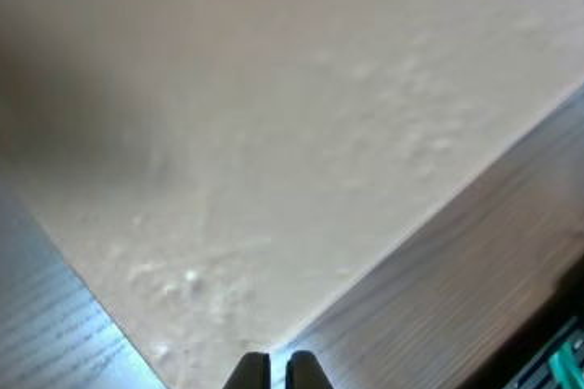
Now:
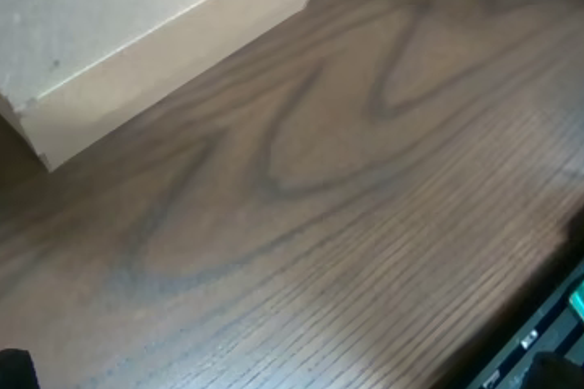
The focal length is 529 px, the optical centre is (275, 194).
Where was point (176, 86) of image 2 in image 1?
hidden
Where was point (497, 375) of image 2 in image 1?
out of view
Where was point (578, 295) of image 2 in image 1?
[556, 356]
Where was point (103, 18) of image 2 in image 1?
[278, 260]
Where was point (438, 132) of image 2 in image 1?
[485, 201]
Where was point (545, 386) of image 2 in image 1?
on the gripper
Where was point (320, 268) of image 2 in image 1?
[363, 339]
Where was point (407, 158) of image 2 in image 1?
[454, 229]
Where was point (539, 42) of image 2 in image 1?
out of view
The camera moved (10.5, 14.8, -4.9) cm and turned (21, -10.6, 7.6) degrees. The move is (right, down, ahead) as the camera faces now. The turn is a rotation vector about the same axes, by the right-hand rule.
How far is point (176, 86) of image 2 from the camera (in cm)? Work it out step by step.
In image 1: hidden, so can't triangulate
Depth ≈ 30.9 cm
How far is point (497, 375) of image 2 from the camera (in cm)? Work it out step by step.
In image 1: out of view, so can't triangulate
Depth ≈ 31.1 cm
